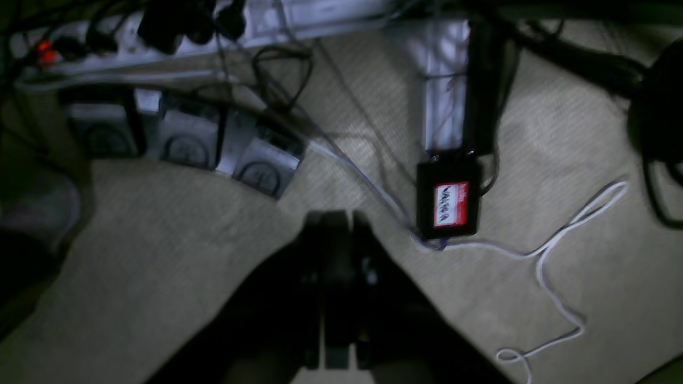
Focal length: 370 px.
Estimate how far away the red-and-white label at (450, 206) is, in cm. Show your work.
Actual span ≈ 7.5 cm
Opposite edges: (450, 226), (452, 183)
Apparent span = sqrt((452 - 450)^2 + (226 - 183)^2) = 43 px
Depth = focal length * actual span / apparent span = 370 * 7.5 / 43 = 64.5 cm
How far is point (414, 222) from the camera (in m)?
0.733
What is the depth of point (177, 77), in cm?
56.7
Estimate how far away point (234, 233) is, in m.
0.748
